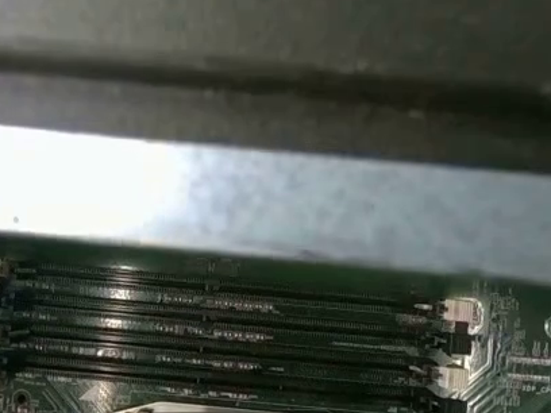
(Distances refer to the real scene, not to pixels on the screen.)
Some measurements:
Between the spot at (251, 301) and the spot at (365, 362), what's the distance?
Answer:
roughly 4.3cm
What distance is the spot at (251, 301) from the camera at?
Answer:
Roughly 17.7cm from the viewpoint.
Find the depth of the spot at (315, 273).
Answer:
The camera is 17.9cm from the spot at (315, 273).
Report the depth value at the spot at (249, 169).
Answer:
I'd estimate 3.3cm.
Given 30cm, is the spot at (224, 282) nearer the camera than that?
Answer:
Yes.
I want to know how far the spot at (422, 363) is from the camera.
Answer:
Looks like 17.2cm.
